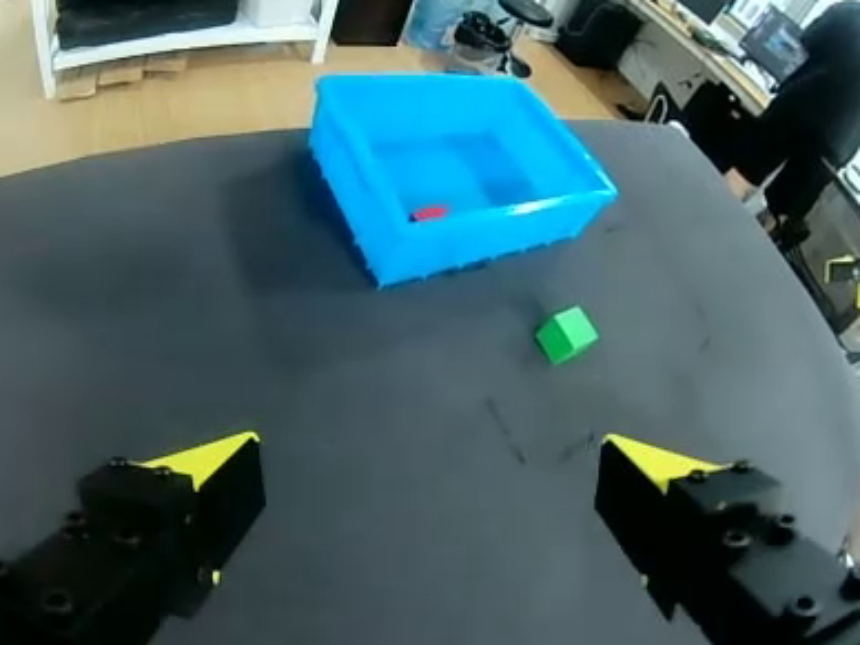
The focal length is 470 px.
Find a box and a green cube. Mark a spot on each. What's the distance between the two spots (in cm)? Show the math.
Box: at (464, 169), depth ≈ 43.9 cm
Green cube: at (564, 331), depth ≈ 32.9 cm
Difference in the image plane ≈ 15.5 cm
Depth difference = 43.9 - 32.9 = 11.0 cm
Straight-line distance = √(difference in the image plane² + depth difference²) = √(15.5² + 11.0²) = 19.0 cm
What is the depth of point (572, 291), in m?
0.397
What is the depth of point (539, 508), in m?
0.270
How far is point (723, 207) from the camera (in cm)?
64.8
